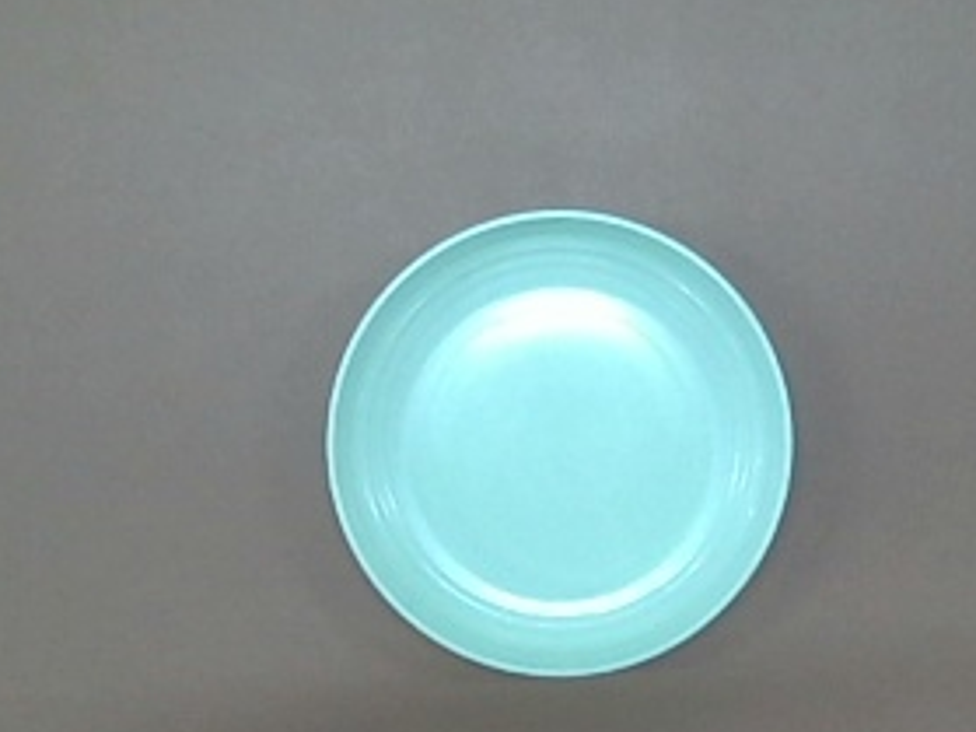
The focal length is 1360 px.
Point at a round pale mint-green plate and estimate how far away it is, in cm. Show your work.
Location: (557, 411)
Endpoints: (561, 211), (561, 674)
Span in pixels = 674 - 211 = 463 px
Physical span ≈ 19.7 cm
Depth = focal length · physical span / span in pixels = 1360 · 19.7 / 463 = 57.9 cm
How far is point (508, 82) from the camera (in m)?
0.580
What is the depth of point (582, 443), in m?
0.597
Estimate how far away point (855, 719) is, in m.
0.617
